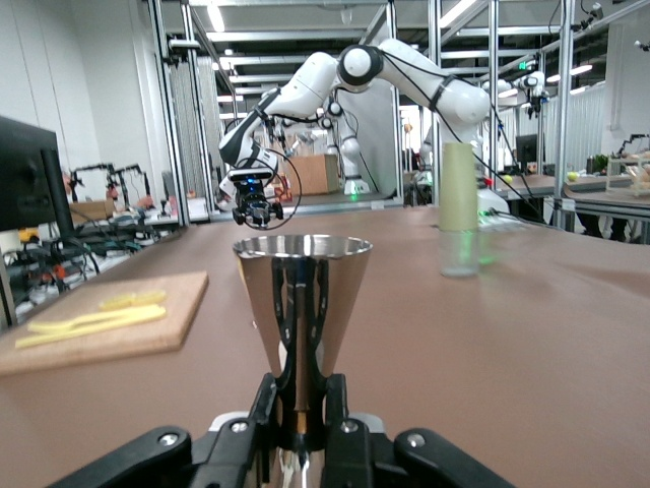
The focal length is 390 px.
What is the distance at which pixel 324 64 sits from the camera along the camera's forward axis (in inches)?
43.08

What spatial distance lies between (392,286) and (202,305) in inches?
12.62

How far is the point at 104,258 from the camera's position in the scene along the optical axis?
3.864 ft

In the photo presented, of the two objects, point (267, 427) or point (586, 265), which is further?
point (586, 265)

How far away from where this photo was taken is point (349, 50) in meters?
1.00

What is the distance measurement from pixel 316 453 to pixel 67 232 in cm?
136.6

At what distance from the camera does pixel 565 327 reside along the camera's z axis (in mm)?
464

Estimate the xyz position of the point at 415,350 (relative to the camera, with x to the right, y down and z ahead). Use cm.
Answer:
(9.7, 11.3, 43.7)

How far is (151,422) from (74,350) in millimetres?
203

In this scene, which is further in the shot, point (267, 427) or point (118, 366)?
point (118, 366)

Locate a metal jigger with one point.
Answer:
[302,306]

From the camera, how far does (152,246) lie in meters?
1.31

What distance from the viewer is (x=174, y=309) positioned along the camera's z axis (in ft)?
1.91

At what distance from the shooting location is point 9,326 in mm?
577

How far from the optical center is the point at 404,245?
3.323 feet

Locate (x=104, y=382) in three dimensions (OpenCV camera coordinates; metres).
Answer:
(-0.238, 0.143, 0.415)

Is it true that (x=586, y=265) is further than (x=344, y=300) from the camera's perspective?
Yes

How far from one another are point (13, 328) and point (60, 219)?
769 mm
